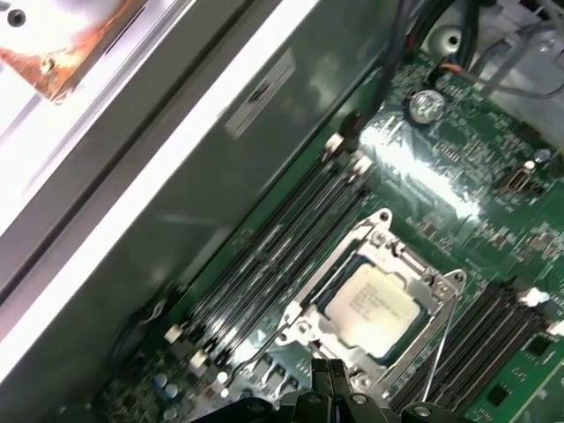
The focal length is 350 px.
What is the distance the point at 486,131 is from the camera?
0.636 feet

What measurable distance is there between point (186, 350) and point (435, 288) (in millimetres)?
145

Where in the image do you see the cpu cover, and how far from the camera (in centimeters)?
(411, 264), 19.0 centimeters

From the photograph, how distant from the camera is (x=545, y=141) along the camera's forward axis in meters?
0.194

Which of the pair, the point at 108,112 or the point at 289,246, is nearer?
the point at 108,112

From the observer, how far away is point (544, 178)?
190mm

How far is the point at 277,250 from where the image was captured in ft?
0.657

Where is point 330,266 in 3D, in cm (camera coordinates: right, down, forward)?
(2.7, 2.8, 19.6)

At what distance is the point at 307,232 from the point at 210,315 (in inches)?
2.92

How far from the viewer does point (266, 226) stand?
20.4cm

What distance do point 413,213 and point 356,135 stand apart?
0.178 ft

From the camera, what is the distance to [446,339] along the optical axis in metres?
0.189

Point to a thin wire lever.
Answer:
[439, 350]

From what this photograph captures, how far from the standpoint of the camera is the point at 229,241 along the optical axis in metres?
0.205

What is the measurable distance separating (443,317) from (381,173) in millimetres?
86

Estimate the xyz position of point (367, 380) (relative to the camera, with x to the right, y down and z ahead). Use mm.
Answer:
(47, 90, 191)

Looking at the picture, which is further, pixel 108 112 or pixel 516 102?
pixel 516 102

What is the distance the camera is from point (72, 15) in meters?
0.225
